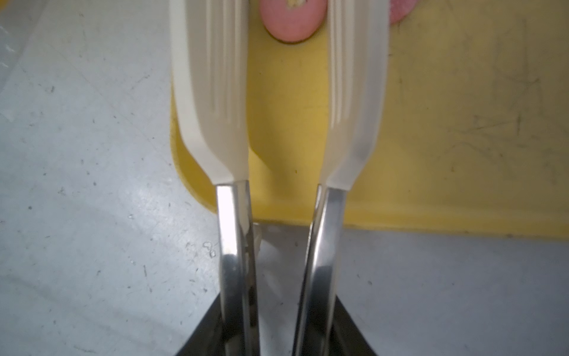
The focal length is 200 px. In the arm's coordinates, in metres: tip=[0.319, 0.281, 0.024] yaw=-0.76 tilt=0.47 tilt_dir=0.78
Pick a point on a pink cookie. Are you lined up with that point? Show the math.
Pink cookie: pixel (291, 21)
Where the gripper would land: (277, 284)
Error right in the picture ≈ 0.005 m
Error up in the picture ≈ 0.117 m
Picture right, in the arm's axes = (cos(yaw), sin(yaw)) = (cos(-0.76), sin(-0.76)) = (0.725, -0.689)
Picture up, in the arm's axes = (-sin(yaw), cos(yaw)) = (0.689, 0.725)
Move = error right × picture right + error up × picture up = 0.005 × (0.725, -0.689) + 0.117 × (0.689, 0.725) = (0.084, 0.081) m
Target = tip + move = (0.319, 0.281) + (0.084, 0.081) = (0.403, 0.362) m
Length of the move = √(0.084² + 0.081²) = 0.117 m
Lined up (within 0.02 m)? 0.117 ≥ 0.02, so no
